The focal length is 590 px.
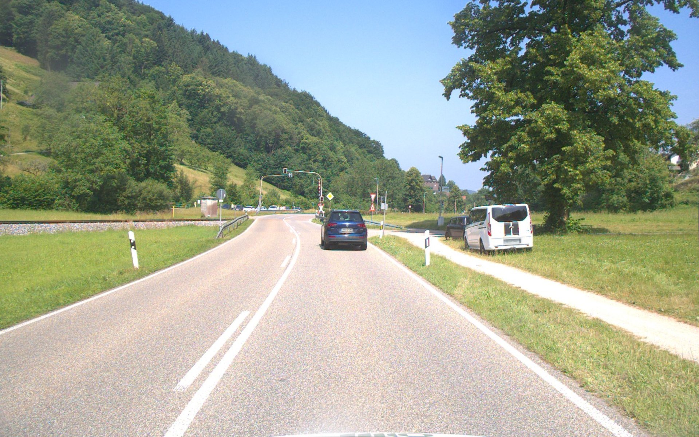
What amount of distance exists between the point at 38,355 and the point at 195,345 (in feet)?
5.46

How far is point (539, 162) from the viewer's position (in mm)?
36569

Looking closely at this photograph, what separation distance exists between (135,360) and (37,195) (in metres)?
72.7

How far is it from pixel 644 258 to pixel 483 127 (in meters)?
20.2

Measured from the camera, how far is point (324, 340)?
7.31m

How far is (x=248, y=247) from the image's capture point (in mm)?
25431

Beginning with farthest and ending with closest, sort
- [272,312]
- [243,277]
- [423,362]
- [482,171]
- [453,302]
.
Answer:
[482,171] → [243,277] → [453,302] → [272,312] → [423,362]

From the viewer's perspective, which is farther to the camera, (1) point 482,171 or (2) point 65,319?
(1) point 482,171

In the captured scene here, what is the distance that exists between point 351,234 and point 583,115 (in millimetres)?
22301

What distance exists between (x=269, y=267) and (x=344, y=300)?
6.87 metres

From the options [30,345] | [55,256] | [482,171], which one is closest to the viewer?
[30,345]

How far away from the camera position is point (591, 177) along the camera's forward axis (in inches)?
1272

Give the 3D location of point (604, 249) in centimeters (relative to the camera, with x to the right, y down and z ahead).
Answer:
(876, 116, 2067)

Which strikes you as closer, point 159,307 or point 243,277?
point 159,307

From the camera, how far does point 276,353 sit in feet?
21.8

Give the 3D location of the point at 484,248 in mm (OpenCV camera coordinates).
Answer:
(5198, 1275, 23745)

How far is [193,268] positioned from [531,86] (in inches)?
1016

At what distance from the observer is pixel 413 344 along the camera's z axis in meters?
7.08

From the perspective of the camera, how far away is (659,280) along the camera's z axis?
1264 centimetres

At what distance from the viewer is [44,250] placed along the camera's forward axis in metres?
25.8

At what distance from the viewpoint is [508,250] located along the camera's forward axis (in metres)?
22.8

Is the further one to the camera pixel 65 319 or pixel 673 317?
pixel 673 317

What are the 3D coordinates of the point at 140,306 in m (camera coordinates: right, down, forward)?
(-3.64, 1.48, 9.96)
